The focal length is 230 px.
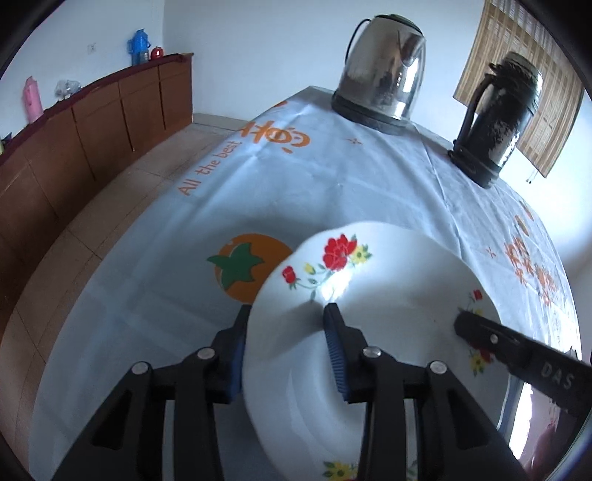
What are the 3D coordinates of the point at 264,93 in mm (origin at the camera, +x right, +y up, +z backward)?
(-203, 1317, -1518)

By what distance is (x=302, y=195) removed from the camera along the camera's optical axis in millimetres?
197

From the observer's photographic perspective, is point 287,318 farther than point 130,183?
No

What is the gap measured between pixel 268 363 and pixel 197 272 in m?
0.078

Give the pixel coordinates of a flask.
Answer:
[500,114]

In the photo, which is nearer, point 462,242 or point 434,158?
point 462,242

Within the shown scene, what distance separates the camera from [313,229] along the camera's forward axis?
175mm

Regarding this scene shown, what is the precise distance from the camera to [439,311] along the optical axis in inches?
5.28

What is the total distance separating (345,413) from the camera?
0.093 m

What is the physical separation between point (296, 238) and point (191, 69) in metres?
2.274

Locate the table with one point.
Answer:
[332, 192]

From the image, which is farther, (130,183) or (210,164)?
(130,183)

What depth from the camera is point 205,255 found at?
0.478ft

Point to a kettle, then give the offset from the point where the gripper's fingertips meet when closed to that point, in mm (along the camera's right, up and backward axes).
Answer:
(384, 70), offset (164, 350, -138)

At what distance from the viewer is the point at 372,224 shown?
143mm

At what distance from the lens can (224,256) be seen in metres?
0.148

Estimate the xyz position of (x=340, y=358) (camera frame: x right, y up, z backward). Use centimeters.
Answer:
(1.9, -3.9, -7.5)

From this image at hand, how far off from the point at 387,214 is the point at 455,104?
1.694 metres

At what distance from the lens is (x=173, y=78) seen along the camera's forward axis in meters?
1.318
